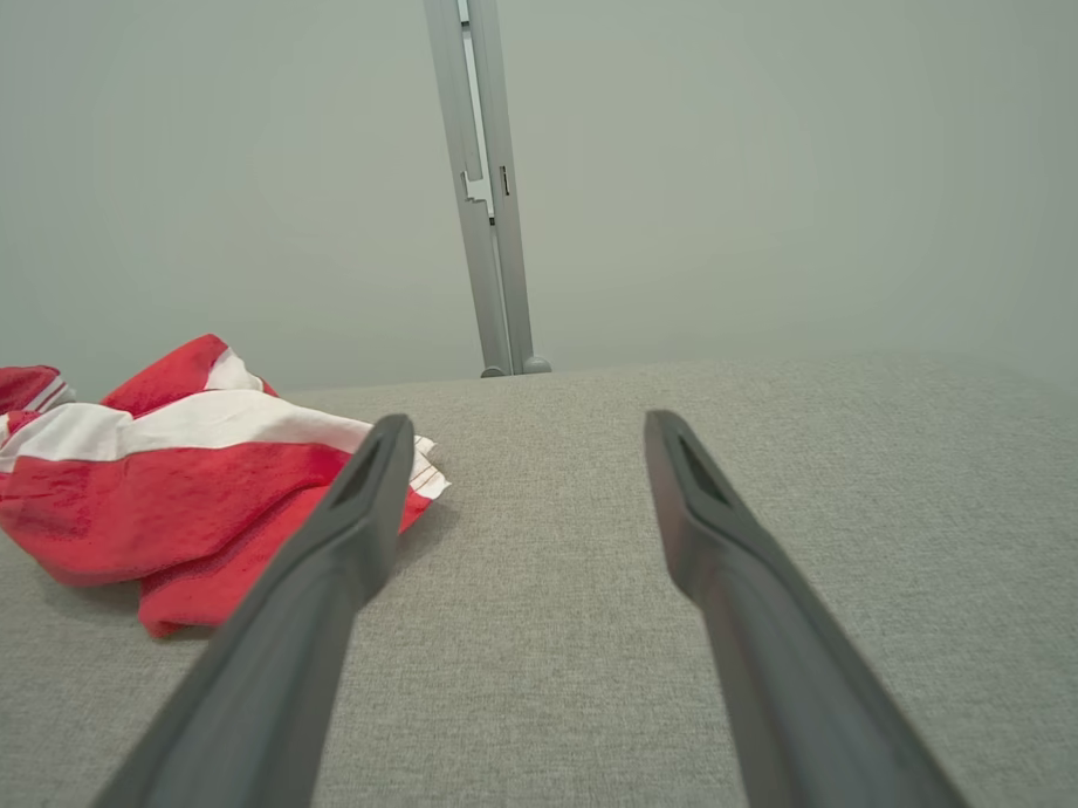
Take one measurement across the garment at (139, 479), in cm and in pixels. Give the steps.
True size ≈ 16.0 cm
Edges: (68, 583), (229, 350)
Size in pixels = √((229 - 68)² + (583 - 350)²) = 283 px
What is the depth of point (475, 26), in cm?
64.5
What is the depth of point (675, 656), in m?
0.233
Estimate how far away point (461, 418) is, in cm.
42.7
